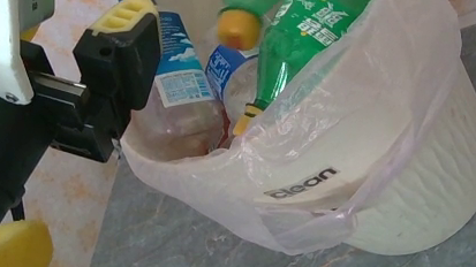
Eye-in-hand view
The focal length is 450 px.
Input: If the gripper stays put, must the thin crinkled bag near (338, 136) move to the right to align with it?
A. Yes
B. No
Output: B
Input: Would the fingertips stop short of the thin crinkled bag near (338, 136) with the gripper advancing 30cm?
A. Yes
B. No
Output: B
